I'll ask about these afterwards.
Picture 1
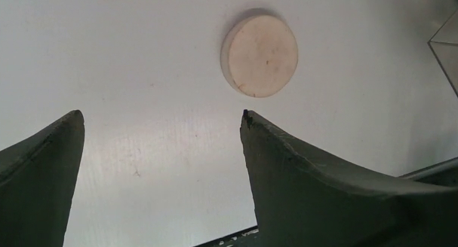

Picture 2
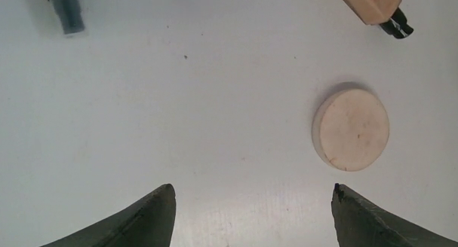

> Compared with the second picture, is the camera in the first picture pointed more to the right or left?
right
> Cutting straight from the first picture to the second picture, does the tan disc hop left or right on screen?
right
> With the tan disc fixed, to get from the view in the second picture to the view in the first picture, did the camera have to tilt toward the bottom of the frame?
yes
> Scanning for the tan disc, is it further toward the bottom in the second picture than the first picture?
yes
